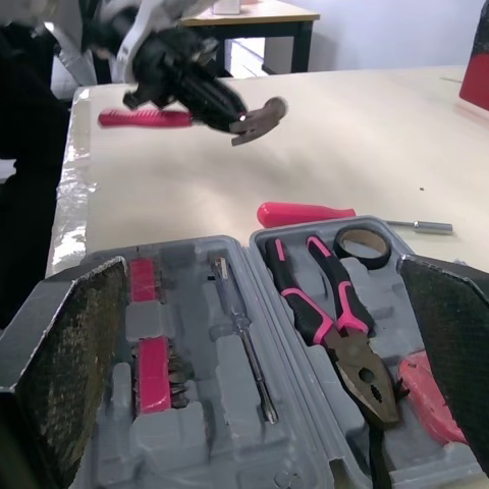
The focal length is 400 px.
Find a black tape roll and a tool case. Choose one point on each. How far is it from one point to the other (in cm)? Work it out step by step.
Black tape roll: pixel (361, 234), depth ~ 32.1 cm
Tool case: pixel (216, 442), depth ~ 20.1 cm
Gap in the image plane ~ 15.8 cm
Depth gap = 32.1 - 20.1 = 12.0 cm
Straight-line distance = sqrt(gap in the image plane**2 + depth gap**2) = sqrt(15.8**2 + 12.0**2) = 19.8 cm
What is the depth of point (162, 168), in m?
0.449
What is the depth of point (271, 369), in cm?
22.6
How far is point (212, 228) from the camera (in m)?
0.352
